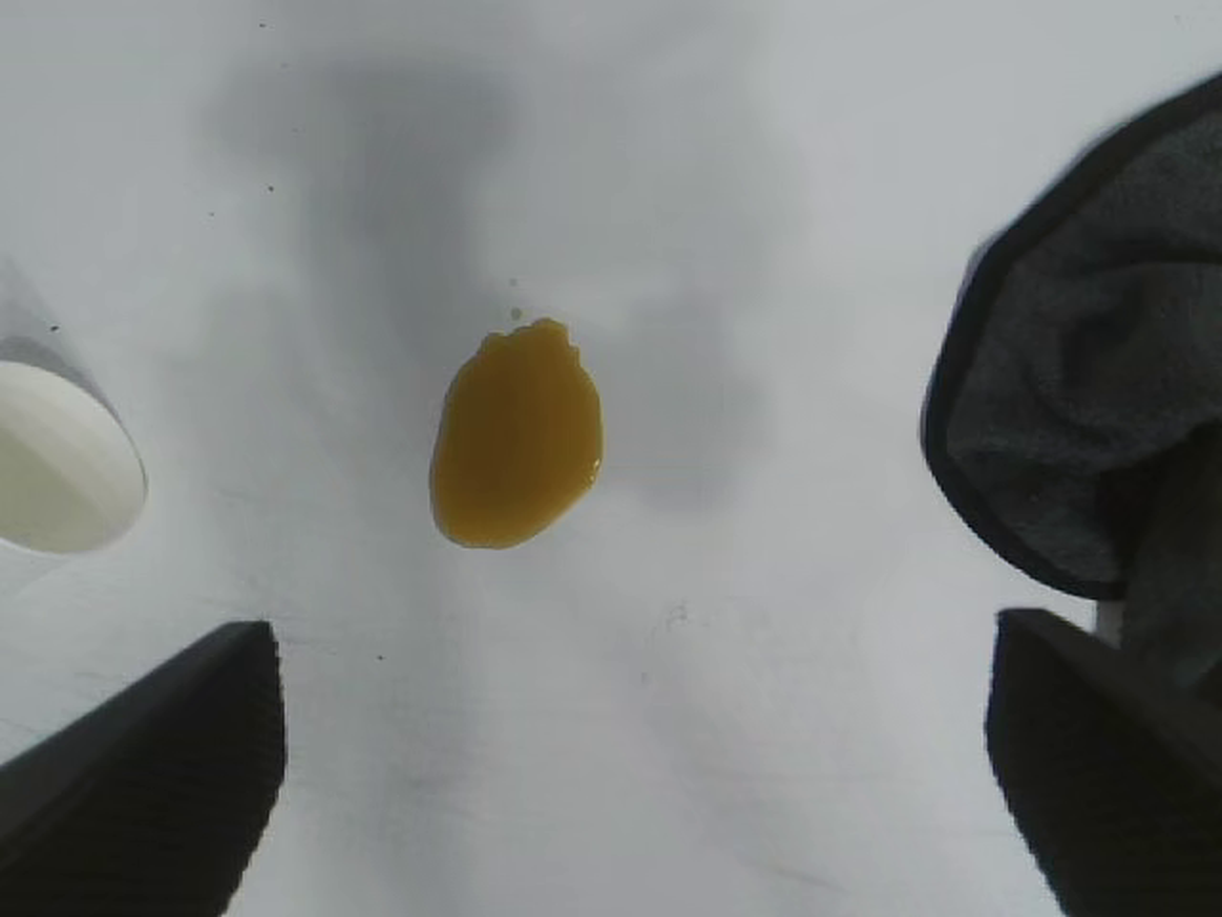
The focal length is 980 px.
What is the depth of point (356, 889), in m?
0.328
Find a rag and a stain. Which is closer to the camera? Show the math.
Rag: at (1096, 400), depth ≈ 24.1 cm
Stain: at (514, 434), depth ≈ 29.9 cm
Depths: 24.1 < 29.9
Closer to the camera: rag
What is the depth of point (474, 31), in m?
0.315
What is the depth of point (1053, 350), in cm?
25.2
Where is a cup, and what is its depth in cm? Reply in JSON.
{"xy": [60, 459], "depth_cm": 35.1}
